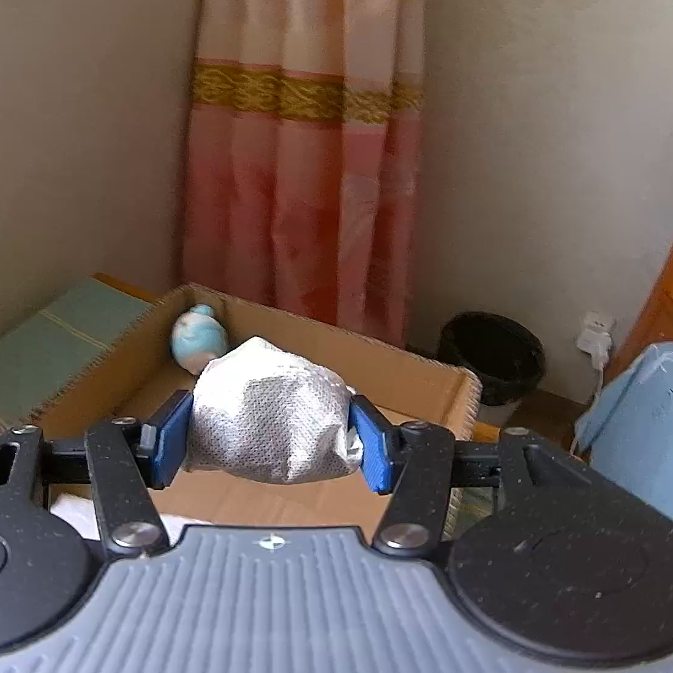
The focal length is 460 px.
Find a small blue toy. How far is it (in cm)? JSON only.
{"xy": [200, 340], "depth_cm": 36.3}
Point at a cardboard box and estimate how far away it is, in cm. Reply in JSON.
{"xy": [135, 375], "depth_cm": 35.6}
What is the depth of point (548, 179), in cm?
82.6
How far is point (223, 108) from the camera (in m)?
0.61
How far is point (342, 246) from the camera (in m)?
0.68
